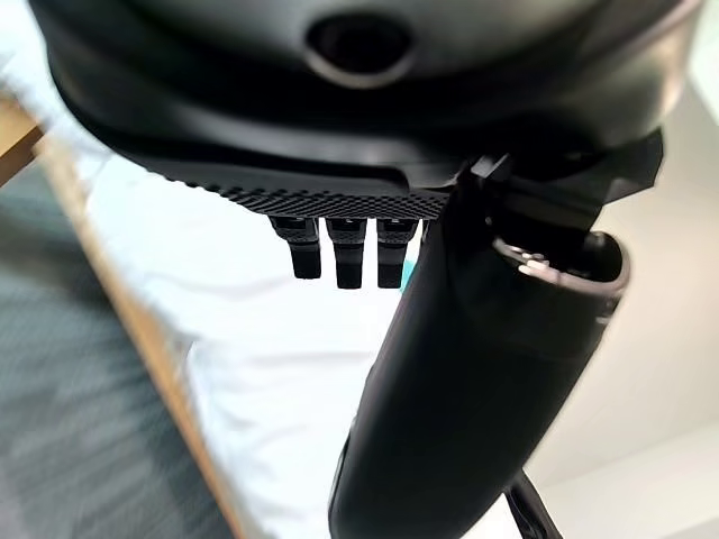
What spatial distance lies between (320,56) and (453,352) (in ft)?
0.171

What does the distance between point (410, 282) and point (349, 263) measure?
10.1 centimetres

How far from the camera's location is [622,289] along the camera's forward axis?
55mm

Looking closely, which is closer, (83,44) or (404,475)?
(83,44)

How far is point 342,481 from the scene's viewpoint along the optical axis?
0.318ft

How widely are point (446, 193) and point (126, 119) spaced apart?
0.181 ft

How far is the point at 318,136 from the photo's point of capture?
2.15 inches

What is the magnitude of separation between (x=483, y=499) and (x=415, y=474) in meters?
0.017

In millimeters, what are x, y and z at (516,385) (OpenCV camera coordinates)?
(26, 19, 63)

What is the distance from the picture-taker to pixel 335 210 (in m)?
0.081

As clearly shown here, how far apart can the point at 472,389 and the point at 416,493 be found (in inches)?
1.36

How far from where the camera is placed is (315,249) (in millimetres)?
165

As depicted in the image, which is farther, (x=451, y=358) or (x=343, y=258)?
(x=343, y=258)

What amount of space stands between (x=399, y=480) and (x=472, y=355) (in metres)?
0.040

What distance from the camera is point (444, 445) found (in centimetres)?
7.3

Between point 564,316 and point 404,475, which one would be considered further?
point 404,475

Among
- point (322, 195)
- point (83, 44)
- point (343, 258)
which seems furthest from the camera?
point (343, 258)

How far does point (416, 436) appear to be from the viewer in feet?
0.246

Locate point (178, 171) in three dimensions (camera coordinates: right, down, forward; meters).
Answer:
(-0.036, -0.020, 0.063)

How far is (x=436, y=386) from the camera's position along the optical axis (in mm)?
68

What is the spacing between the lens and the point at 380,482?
0.274ft

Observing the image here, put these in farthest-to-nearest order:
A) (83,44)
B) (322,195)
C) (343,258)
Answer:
(343,258) > (322,195) > (83,44)

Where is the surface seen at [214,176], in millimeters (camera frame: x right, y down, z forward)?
(-31, -20, 65)
